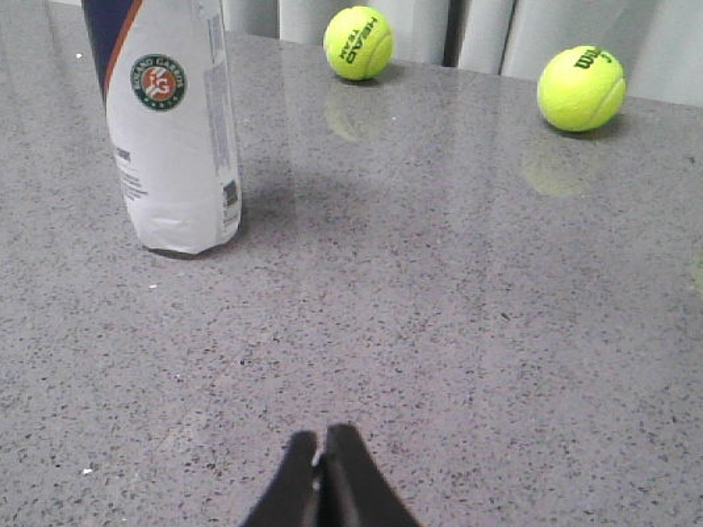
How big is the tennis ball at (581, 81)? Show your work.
Real size ~ 6.4 cm
Opposite edges: (581, 46), (581, 130)
Apparent size = 130 - 46 = 84 px
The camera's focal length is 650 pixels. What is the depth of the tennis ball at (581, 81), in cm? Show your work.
Depth = focal length * real size / apparent size = 650 * 6.4 / 84 = 49.5 cm
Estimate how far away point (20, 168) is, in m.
0.505
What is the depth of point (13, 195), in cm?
47.5
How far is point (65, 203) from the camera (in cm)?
46.6
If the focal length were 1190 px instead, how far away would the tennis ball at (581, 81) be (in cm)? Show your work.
Depth = focal length * real size / apparent size = 1190 * 6.4 / 84 = 90.7 cm
